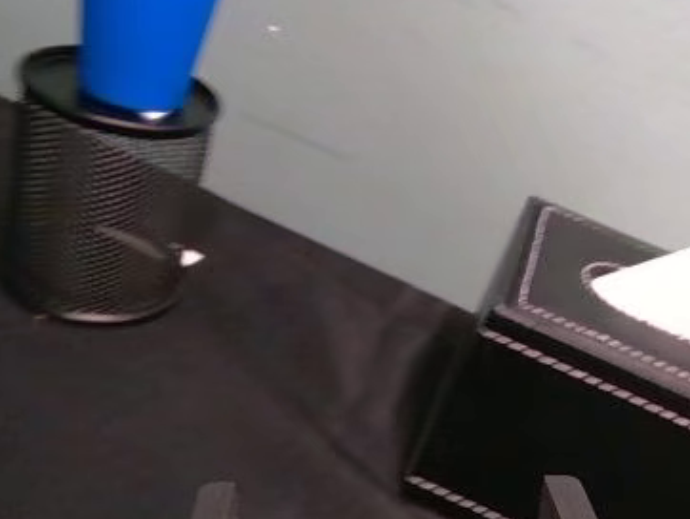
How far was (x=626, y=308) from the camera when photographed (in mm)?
287

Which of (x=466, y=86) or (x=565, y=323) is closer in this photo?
(x=565, y=323)

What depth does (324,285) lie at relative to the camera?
417 mm

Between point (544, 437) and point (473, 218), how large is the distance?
0.449 metres

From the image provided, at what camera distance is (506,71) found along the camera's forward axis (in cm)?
64.1

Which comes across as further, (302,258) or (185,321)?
(302,258)

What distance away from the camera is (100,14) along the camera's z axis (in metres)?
0.284

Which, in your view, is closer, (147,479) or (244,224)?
(147,479)

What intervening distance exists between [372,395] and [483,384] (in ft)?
0.297

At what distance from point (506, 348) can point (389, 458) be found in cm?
8.5

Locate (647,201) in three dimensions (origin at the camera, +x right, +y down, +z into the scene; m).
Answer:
(0.256, -0.049, 0.639)

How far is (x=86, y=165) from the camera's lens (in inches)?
11.46

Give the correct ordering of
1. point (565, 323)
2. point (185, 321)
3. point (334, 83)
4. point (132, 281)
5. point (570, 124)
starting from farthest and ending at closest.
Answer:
point (334, 83), point (570, 124), point (185, 321), point (132, 281), point (565, 323)

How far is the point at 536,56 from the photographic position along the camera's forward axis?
2.061ft

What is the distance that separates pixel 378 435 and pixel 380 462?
1.6 centimetres

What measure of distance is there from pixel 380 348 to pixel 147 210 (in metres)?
0.138

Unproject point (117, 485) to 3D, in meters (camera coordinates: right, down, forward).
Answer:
(-0.080, 0.079, 0.260)

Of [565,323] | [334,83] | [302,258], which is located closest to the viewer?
[565,323]

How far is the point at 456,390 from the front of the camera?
27.1 centimetres

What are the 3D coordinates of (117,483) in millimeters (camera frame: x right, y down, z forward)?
(-80, 78, 260)

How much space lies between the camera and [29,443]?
0.864 ft

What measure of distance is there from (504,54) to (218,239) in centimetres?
33.8

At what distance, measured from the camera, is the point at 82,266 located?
31.4cm
